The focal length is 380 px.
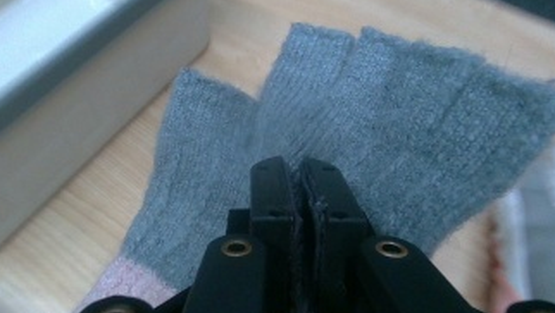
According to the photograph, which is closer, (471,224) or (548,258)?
(548,258)

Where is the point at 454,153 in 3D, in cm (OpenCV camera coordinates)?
(4.5, -0.1, 9.8)

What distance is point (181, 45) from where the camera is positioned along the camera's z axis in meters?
0.267

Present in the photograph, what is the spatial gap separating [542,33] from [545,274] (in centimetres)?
23.6

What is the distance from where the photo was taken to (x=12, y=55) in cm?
29.0

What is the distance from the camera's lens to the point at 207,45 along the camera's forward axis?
0.308 metres

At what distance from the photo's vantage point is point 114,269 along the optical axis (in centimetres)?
20.3

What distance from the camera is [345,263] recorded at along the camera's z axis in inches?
2.95

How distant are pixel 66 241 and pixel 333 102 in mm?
190

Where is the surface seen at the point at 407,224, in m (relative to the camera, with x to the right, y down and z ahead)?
(0.032, 0.017, 0.093)

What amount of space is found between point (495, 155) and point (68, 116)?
20.3 cm

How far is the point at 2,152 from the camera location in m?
0.175

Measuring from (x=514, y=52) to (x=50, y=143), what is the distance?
0.351 meters

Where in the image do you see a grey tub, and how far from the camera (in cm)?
(62, 79), 18.4 cm

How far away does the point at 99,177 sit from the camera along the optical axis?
0.787 ft

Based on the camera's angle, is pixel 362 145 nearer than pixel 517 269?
Yes

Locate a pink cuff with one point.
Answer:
(135,282)

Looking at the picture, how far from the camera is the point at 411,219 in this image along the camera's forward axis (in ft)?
0.306

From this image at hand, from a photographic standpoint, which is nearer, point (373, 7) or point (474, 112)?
point (474, 112)
